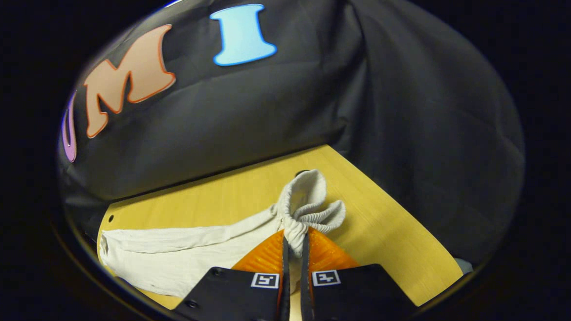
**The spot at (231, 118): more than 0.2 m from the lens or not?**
Yes.

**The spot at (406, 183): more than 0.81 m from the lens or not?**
No.

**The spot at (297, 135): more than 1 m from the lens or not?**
No.

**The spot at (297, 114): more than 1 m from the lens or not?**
No.

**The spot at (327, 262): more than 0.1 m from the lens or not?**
No.

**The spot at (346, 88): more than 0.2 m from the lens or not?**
Yes.

